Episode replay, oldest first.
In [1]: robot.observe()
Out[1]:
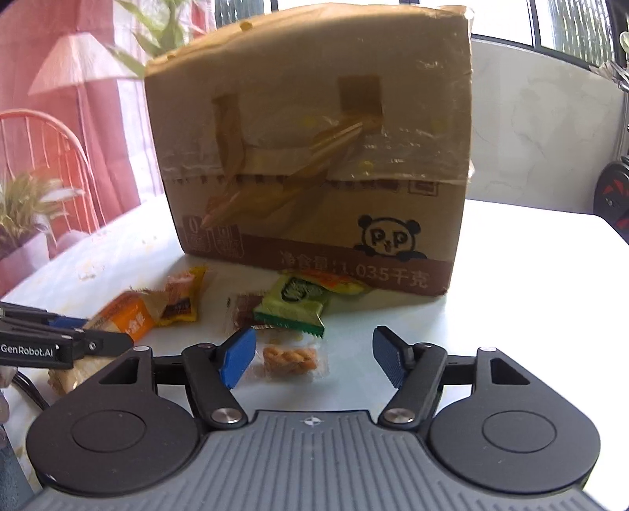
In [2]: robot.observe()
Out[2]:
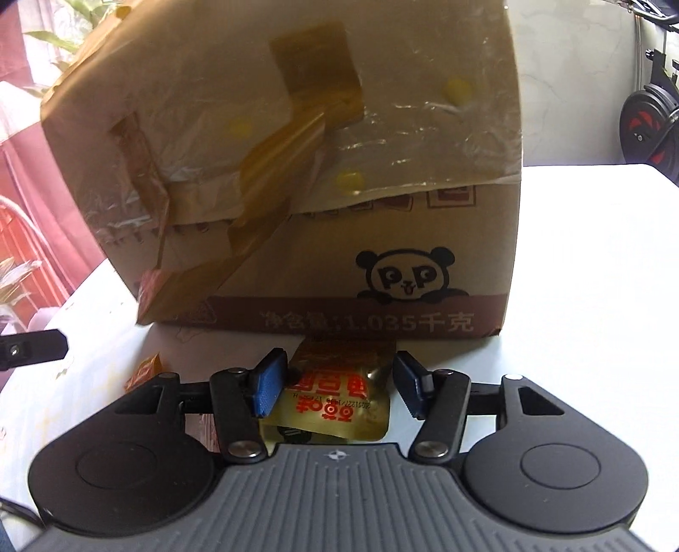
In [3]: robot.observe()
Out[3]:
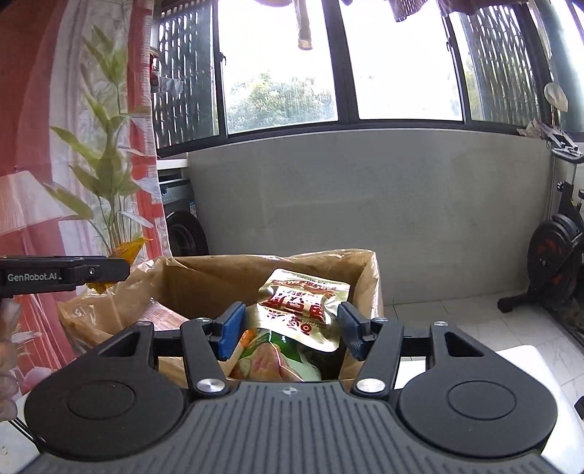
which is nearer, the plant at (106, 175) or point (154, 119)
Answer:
the plant at (106, 175)
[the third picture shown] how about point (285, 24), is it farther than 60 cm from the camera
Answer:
yes
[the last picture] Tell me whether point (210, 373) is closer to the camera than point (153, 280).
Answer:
yes
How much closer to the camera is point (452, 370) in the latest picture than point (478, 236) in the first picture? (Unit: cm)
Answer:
25.1 cm
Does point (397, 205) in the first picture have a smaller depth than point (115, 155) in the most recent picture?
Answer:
yes
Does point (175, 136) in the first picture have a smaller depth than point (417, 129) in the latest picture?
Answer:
yes
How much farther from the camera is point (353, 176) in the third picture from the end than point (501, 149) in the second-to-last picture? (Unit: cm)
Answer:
9.1 cm
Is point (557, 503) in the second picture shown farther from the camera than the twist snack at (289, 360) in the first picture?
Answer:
no
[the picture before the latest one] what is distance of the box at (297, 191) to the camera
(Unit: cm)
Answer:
approx. 12.5 cm
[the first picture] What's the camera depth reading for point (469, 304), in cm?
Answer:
approx. 21.1 cm
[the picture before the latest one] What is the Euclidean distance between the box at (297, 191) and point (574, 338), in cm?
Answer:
approx. 17.2 cm
